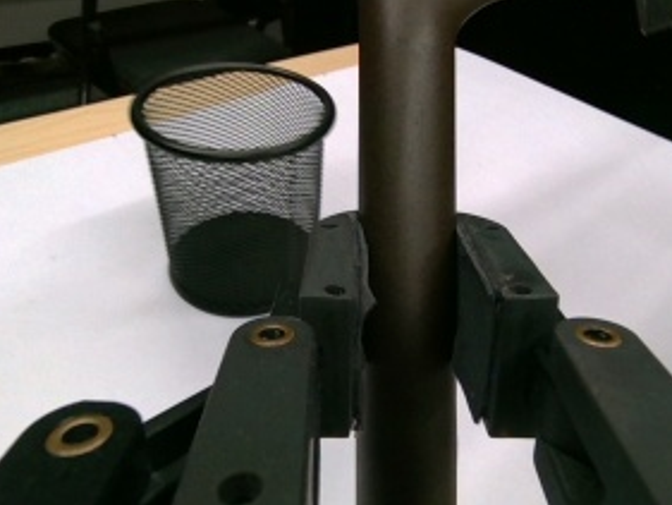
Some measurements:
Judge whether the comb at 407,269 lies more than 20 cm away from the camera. No
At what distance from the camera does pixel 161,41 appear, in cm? 110.5
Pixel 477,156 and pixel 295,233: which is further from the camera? pixel 477,156
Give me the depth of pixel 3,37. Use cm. 143.5
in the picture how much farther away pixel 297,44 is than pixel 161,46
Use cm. 25.0
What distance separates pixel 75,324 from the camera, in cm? 26.4
